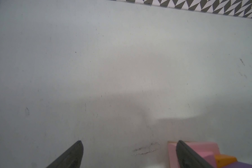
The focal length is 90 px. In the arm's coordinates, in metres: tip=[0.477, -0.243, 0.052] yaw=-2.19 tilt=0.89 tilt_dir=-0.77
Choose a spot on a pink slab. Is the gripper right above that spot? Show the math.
Pink slab: pixel (172, 151)
Where the gripper would land: (122, 143)
Offset right in the image: about 0.062 m
Offset up in the image: about -0.009 m
Image right, in the arm's axes = (cos(yaw), sin(yaw)) = (cos(-2.19), sin(-2.19)) = (-0.580, -0.814)
Image up, in the arm's axes = (-sin(yaw), cos(yaw)) = (0.814, -0.580)
Move = offset right * image right + offset up * image up = 0.062 * (-0.580, -0.814) + (-0.009) * (0.814, -0.580) = (-0.043, -0.045) m
Target = tip + move = (0.477, -0.243) + (-0.043, -0.045) = (0.434, -0.288) m
Distance to move = sqrt((-0.043)^2 + (-0.045)^2) = 0.062 m
Lined up (within 0.02 m)? 0.062 >= 0.02, so no
